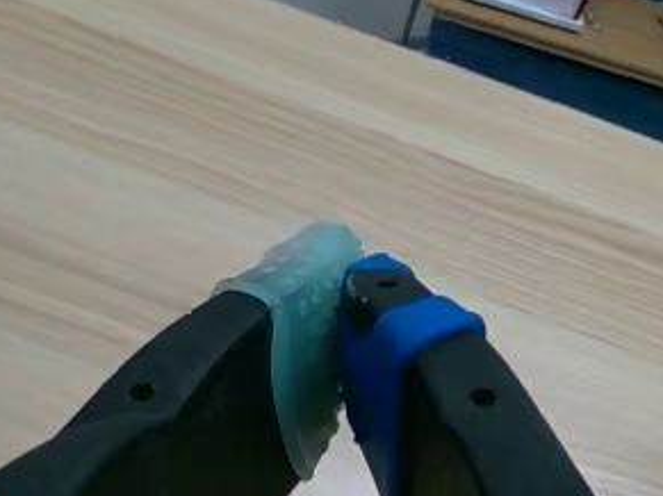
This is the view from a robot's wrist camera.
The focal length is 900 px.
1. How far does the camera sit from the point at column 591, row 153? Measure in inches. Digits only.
17.6
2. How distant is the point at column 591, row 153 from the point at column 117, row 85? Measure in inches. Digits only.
9.2
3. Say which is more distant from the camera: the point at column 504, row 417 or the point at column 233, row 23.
point at column 233, row 23
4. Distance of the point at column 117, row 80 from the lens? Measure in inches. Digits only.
16.8
